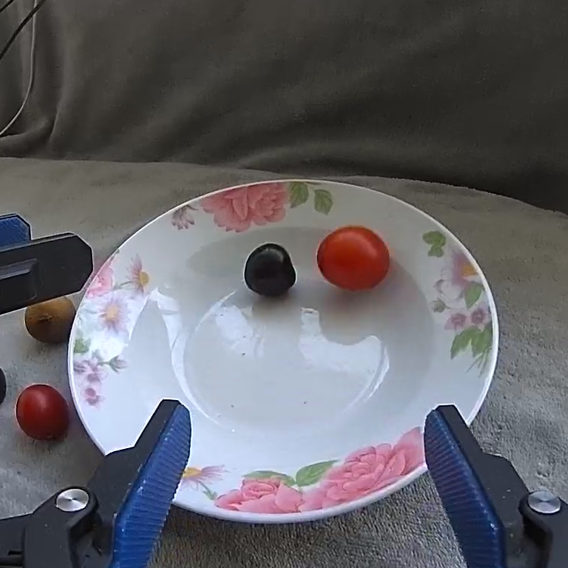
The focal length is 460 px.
**Question:** How wide is the dark plum where the fingers would close on it?
[A] 50 millimetres [B] 188 millimetres [C] 97 millimetres [D] 26 millimetres
**Answer:** [D] 26 millimetres

**Question:** Which of the dark plum or the small red tomato is the shorter distance from the camera?
[A] the small red tomato [B] the dark plum
**Answer:** [A] the small red tomato

**Question:** Depth reading at the white flowered plate?
[A] 40 millimetres [B] 167 millimetres [C] 19 millimetres [D] 82 millimetres
**Answer:** [B] 167 millimetres

